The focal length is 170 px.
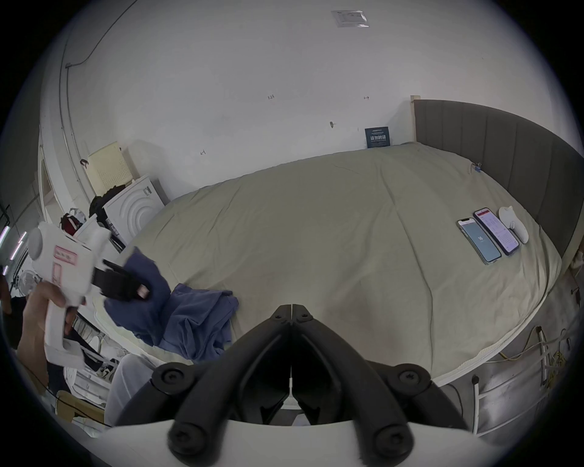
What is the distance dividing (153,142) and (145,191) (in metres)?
0.456

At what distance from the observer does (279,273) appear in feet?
1.169

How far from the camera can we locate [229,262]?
0.425m

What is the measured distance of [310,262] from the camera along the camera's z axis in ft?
1.178

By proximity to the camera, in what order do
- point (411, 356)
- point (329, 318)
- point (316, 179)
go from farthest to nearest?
point (316, 179)
point (329, 318)
point (411, 356)

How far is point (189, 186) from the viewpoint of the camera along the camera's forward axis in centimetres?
134.5

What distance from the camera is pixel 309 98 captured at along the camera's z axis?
2.900 ft

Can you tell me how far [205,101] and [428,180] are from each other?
1.410 meters

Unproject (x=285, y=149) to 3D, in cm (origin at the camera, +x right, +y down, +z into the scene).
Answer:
(-4.9, -59.0, 111.2)

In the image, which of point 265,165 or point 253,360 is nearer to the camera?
point 253,360

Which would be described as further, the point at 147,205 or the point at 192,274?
the point at 147,205

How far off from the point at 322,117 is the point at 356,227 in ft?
3.056

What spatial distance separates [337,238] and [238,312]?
0.884 feet

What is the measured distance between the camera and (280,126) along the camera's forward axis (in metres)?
1.013

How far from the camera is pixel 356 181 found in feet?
1.907

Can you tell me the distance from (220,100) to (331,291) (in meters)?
1.326

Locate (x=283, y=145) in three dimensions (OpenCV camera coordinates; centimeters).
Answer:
(-5.9, -61.1, 109.5)

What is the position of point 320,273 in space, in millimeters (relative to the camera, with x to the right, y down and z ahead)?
(55, 78, 330)

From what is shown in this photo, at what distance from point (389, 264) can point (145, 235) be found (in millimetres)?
1197

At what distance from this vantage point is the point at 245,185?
0.886m

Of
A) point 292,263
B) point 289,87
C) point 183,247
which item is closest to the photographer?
point 292,263

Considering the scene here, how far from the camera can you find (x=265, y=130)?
1038 mm

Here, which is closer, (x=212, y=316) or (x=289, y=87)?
(x=212, y=316)
